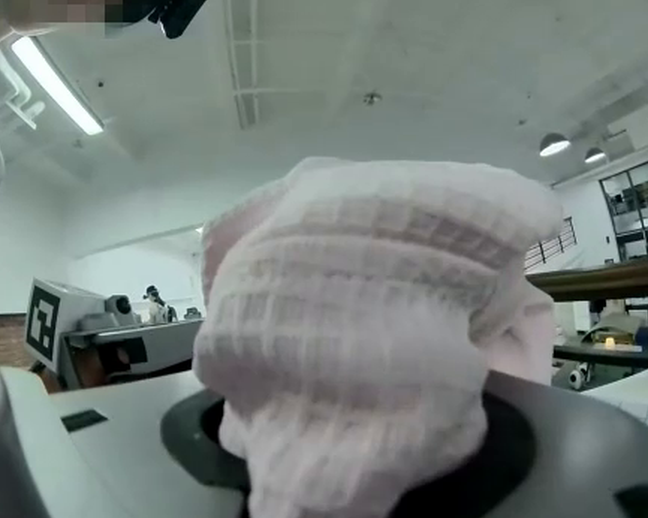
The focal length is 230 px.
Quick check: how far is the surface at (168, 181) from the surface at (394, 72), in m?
3.24 metres.
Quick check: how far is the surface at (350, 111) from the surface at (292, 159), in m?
1.16 metres.
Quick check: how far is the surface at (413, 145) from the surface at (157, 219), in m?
3.80 metres.
